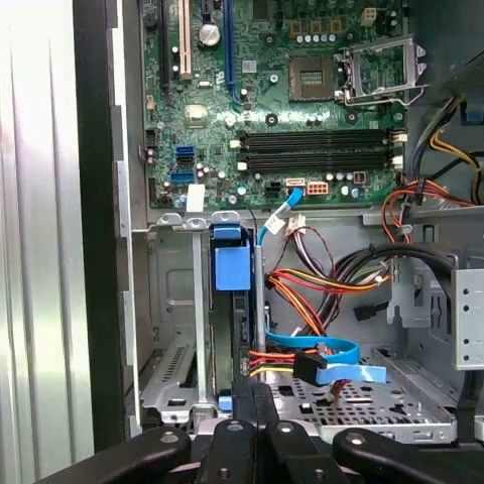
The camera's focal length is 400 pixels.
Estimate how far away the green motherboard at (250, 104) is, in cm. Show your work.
Actual size: about 23.8 cm
Opposite edges: (145, 104), (401, 104)
Apparent size = 401 - 145 = 256 px
Distance = focal length * actual size / apparent size = 400 * 23.8 / 256 = 37.2 cm
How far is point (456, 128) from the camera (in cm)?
37.9
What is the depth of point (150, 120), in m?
0.376
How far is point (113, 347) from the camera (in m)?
0.229
